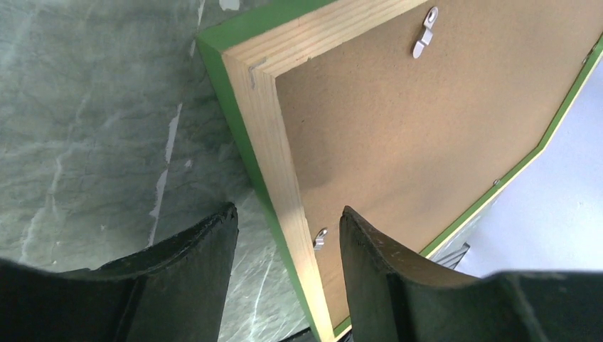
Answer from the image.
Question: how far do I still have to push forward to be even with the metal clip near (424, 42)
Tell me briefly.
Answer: Around 2.5 in forward.

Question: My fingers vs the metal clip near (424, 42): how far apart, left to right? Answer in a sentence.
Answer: It's 2.6 in right.

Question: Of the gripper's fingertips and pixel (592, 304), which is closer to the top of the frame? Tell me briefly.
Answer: The gripper's fingertips are nearer the top of the frame than pixel (592, 304).

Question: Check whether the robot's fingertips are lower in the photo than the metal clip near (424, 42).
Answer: Yes.

